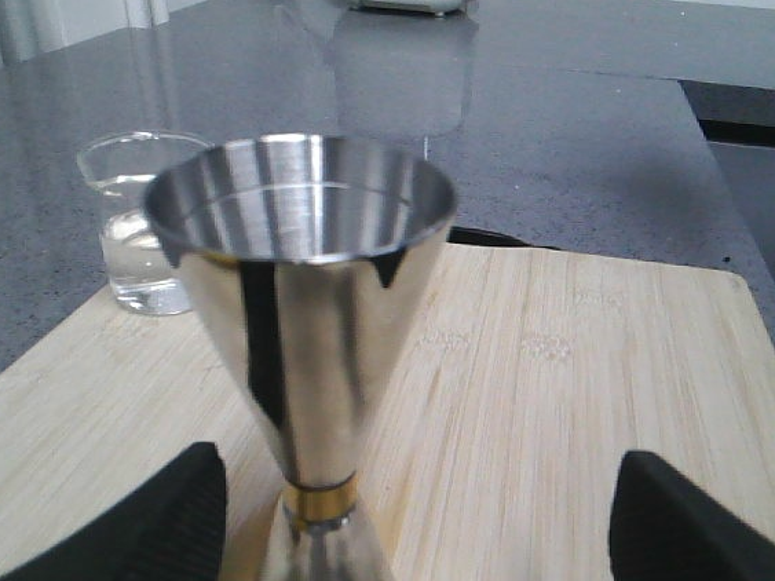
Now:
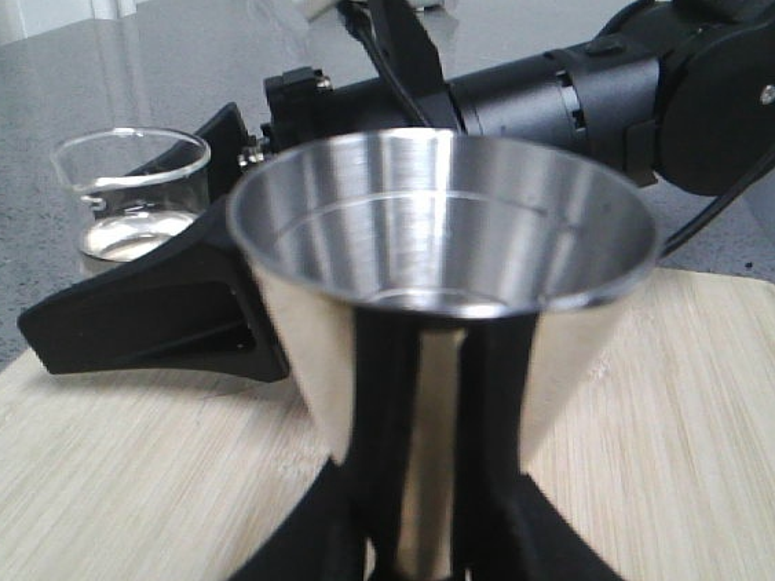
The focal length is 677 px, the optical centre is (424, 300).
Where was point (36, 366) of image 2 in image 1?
[65, 340]
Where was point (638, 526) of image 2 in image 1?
[576, 481]
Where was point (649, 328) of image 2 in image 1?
[614, 314]
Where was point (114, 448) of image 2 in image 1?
[129, 407]
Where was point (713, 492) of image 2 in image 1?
hidden
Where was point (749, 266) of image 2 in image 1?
[727, 260]
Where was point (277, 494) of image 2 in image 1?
[264, 448]
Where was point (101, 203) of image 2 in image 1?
[121, 198]
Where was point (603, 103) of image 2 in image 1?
moved
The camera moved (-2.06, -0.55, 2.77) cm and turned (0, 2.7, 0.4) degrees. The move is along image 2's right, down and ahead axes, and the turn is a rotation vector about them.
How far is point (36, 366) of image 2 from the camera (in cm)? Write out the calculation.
Match in image 1: (65, 340)
Lens distortion: small
Corrected for the turn = (65, 340) rotated by (0, -2.7, -0.4) degrees = (23, 344)
Disparity in y = 344 - 366 = -22 px
Pixels from centre = 344 - 300 = 44 px
Depth = (focal length × move down - pixels from centre × move ahead) / disparity = (677 × (-0.55) - 44 × 2.77) / (-22) = (-372.35 - 121.88) / (-22) = -494.23 / (-22) = 22.5 cm
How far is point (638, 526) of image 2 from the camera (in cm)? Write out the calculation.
Match in image 1: (576, 481)
Lens distortion: small
Corrected for the turn = (576, 481) rotated by (0, -2.7, -0.4) degrees = (544, 478)
Disparity in x = 544 - 638 = -94 px
Pixels from centre = 544 - 424 = 120 px
Depth = (focal length × move right - pixels from centre × move ahead) / disparity = (677 × (-2.06) - 120 × 2.77) / (-94) = (-1394.62 - 332.4) / (-94) = -1727.02 / (-94) = 18.4 cm
